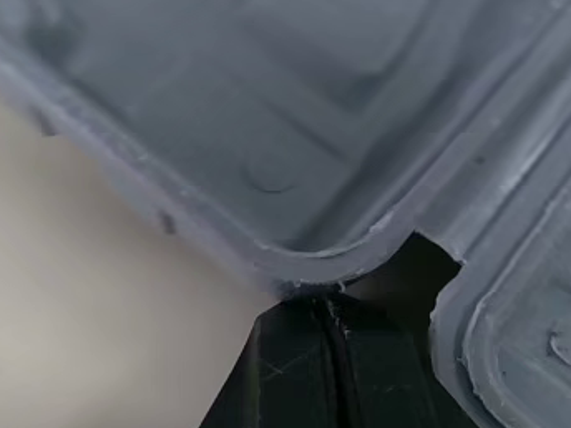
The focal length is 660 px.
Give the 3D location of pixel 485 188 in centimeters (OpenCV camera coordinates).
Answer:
(2.8, -0.4, 9.4)

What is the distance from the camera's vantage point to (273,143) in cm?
10.7

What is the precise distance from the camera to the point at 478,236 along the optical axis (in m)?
0.089

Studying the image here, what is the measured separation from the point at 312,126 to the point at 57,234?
44 millimetres

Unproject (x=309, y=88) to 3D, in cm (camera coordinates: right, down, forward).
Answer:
(0.4, -2.1, 11.3)

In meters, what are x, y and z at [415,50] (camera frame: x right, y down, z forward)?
(0.023, -0.029, 0.118)

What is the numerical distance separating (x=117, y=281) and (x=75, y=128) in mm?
24

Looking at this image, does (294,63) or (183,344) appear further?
(294,63)

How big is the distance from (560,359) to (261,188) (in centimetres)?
4.9

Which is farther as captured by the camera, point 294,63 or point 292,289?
point 294,63

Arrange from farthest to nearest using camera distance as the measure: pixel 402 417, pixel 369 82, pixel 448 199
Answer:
pixel 369 82 → pixel 448 199 → pixel 402 417

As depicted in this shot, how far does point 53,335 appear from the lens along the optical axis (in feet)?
0.310

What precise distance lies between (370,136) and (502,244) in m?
0.029

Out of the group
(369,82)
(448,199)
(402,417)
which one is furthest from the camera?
(369,82)

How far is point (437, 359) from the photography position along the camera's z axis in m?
0.082

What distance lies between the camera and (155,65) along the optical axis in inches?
4.36

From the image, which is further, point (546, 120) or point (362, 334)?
point (546, 120)

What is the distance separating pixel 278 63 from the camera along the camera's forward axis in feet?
0.375

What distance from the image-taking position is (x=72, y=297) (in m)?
0.096

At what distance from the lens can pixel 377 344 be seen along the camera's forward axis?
0.079 m

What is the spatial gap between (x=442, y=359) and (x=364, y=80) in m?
0.053

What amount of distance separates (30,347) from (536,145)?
0.266 feet

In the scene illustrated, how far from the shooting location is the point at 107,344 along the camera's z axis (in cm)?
9.4
